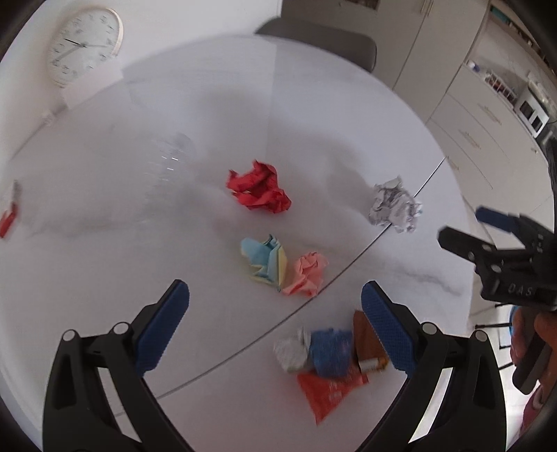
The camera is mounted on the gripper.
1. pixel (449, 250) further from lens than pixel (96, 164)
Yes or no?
No.
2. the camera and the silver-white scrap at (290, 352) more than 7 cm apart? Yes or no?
Yes.
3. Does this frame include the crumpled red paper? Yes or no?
Yes.
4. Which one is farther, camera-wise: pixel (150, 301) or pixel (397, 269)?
Pixel (397, 269).
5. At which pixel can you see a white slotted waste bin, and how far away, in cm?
I don't see a white slotted waste bin.
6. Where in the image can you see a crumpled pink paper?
(308, 273)
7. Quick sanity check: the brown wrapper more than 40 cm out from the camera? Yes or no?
No.
